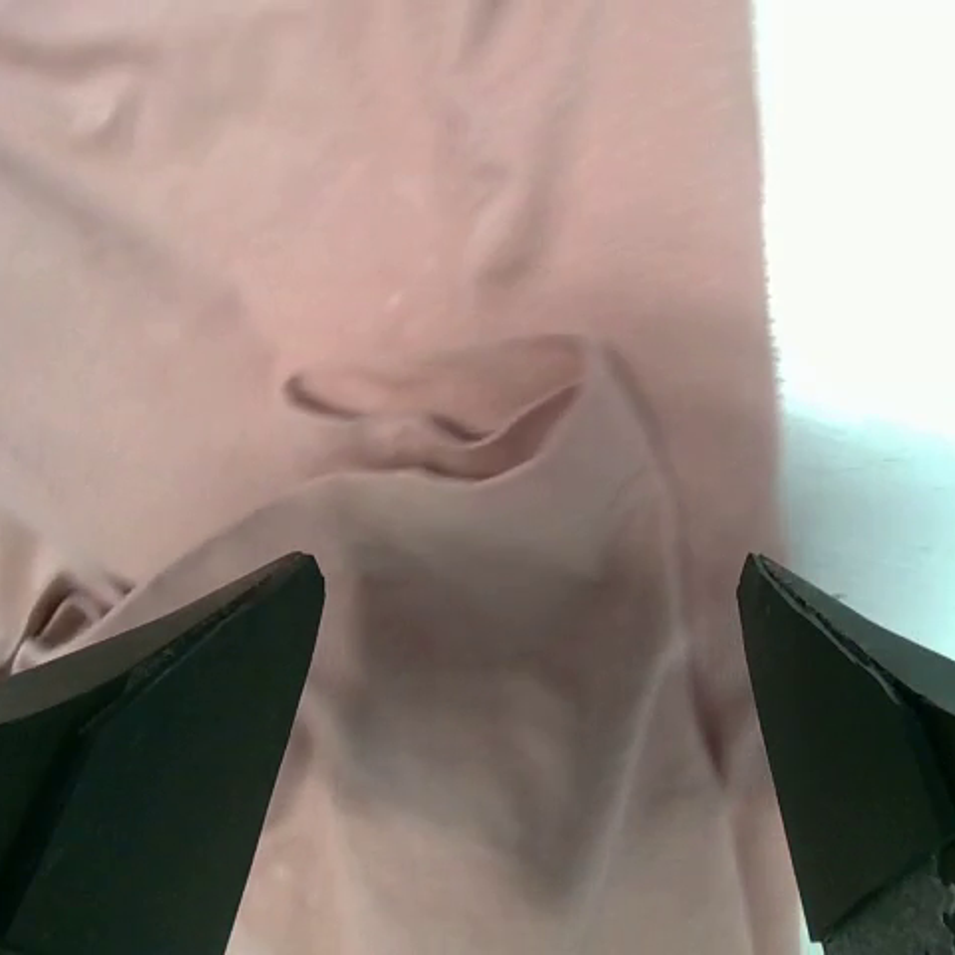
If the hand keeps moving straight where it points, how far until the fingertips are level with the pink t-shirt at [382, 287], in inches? 2.8 in from the fingertips.
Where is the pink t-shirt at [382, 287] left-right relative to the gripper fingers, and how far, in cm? From here, 3.7 cm to the left.
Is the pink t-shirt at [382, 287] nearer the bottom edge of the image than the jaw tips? No.
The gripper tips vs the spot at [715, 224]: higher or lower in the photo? In the photo, the gripper tips appear lower than the spot at [715, 224].
